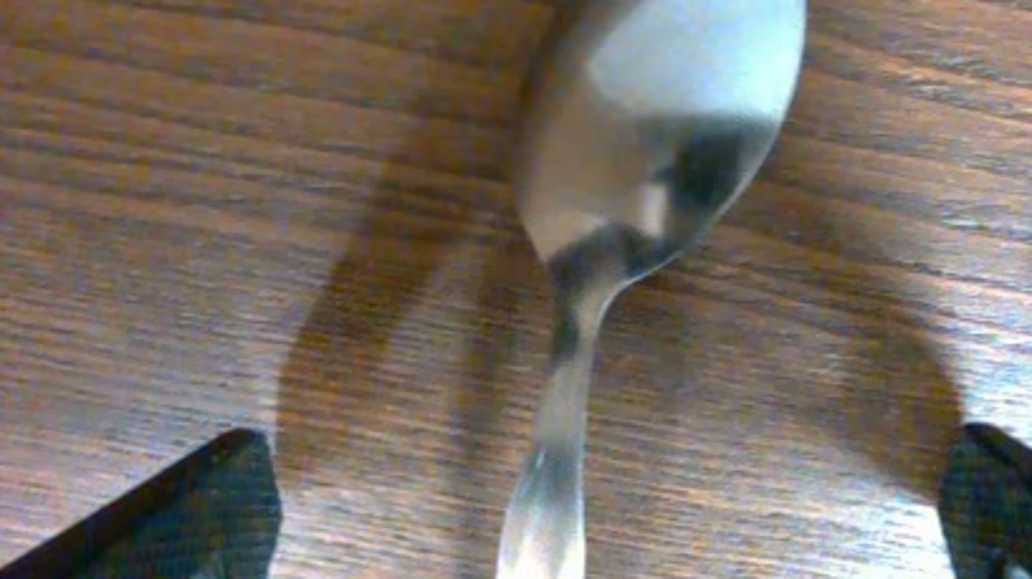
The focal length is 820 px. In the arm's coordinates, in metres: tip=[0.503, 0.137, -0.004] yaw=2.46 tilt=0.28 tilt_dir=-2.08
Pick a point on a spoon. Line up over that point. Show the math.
Spoon: pixel (666, 69)
Where the gripper would land: (609, 451)
Gap right in the picture: about 0.006 m
Gap up in the picture: about 0.047 m
Picture right, in the arm's axes = (cos(yaw), sin(yaw)) = (cos(2.46), sin(2.46)) = (-0.777, 0.630)
Picture up, in the arm's axes = (-sin(yaw), cos(yaw)) = (-0.630, -0.777)
Move = gap right * picture right + gap up * picture up = 0.006 * (-0.777, 0.630) + 0.047 * (-0.630, -0.777) = (-0.034, -0.033) m
New position = tip + move = (0.503, 0.137) + (-0.034, -0.033) = (0.469, 0.104) m
Distance to move = sqrt((-0.034)^2 + (-0.033)^2) = 0.047 m
Lined up to begin with (within 0.02 m)? 0.047 >= 0.02, so no
